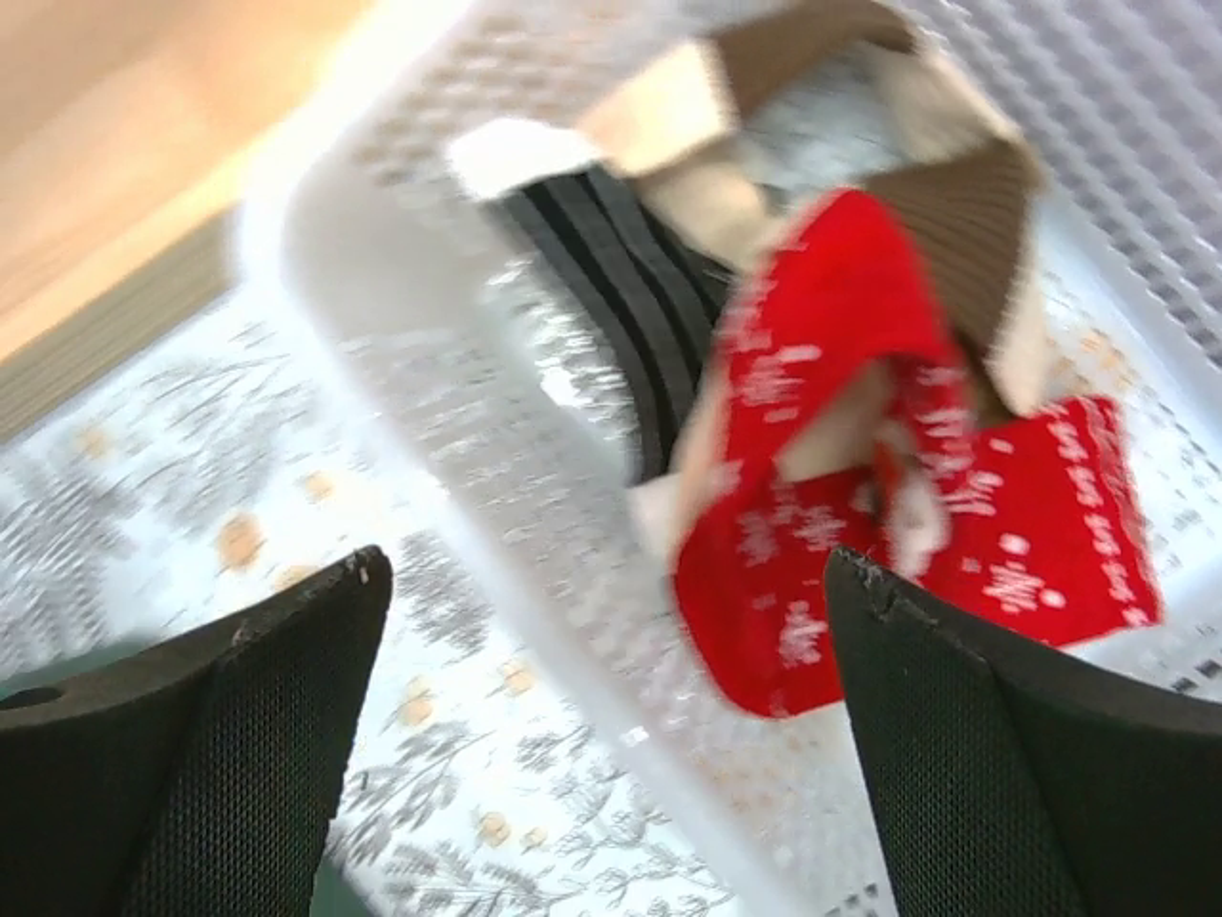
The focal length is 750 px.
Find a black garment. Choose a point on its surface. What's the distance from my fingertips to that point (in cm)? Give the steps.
Where the fingertips would meet: pixel (604, 563), depth ≈ 14.9 cm
Black garment: pixel (655, 295), depth ≈ 23.9 cm
Forward = object depth − fingertip depth = 23.9 − 14.9 = 9.0 cm
Right of the fingertips ≈ 1.5 cm
Down from the fingertips ≈ -7.4 cm
Distance = √(forward² + right² + down²) = √(9.0² + 1.5² + (-7.4)²) = 11.7 cm
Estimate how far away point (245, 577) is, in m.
0.329
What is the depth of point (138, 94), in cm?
31.0
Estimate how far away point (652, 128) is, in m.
0.247
